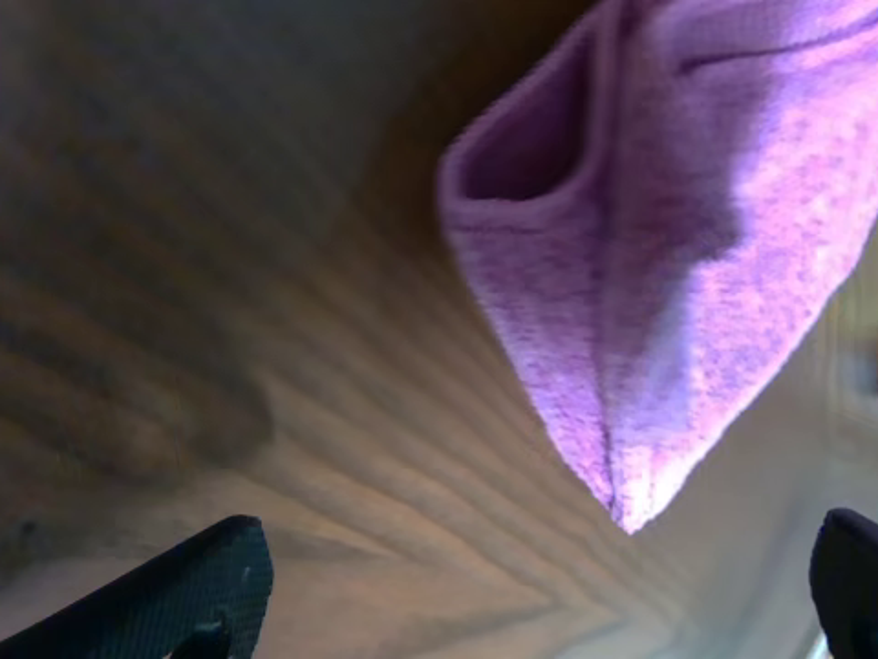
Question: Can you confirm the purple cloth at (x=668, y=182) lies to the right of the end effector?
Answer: Yes.

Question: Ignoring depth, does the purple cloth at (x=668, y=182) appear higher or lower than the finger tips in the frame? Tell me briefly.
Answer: In the frame, the purple cloth at (x=668, y=182) appears higher than the finger tips.

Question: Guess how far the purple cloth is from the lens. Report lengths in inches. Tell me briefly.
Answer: About 3.7 inches from the camera.

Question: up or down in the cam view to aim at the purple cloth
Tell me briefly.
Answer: I'd say up.

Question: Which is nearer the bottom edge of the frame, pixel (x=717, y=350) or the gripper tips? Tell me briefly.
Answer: The gripper tips are closer to the bottom edge than pixel (x=717, y=350).

